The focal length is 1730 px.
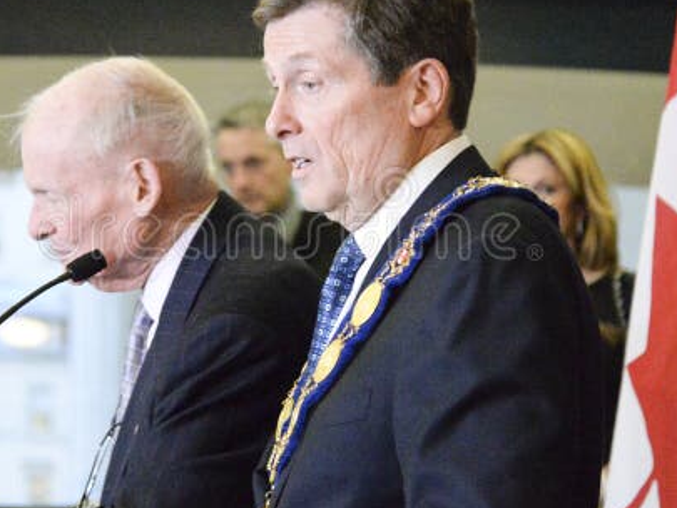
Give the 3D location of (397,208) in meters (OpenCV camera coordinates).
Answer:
(0.06, -0.05, 1.87)

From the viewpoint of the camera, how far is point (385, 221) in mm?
1877

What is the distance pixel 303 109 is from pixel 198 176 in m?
0.51

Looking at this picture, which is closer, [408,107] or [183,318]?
[408,107]

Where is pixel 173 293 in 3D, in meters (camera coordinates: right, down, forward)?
(-0.22, 0.05, 2.27)

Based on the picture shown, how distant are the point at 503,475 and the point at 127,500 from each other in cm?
64

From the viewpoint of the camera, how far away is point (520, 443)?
1586mm

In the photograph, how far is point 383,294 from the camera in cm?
175

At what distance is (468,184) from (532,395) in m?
0.28

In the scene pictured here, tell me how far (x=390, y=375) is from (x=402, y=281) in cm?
10

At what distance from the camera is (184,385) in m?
2.12

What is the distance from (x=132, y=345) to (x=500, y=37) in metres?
2.99

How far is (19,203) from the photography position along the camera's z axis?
198 inches

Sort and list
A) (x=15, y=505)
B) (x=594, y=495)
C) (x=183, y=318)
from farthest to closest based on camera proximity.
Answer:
(x=15, y=505)
(x=183, y=318)
(x=594, y=495)

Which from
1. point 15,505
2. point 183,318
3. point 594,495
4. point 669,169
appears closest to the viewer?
point 594,495

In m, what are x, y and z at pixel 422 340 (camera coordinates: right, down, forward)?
(0.08, 0.08, 1.66)

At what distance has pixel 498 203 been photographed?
5.70ft

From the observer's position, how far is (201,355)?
213cm

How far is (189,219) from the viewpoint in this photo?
7.79ft

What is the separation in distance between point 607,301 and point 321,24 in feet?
7.05

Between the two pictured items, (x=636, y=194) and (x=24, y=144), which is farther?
(x=636, y=194)

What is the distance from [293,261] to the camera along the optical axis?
2305 millimetres

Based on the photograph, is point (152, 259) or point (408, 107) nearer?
point (408, 107)
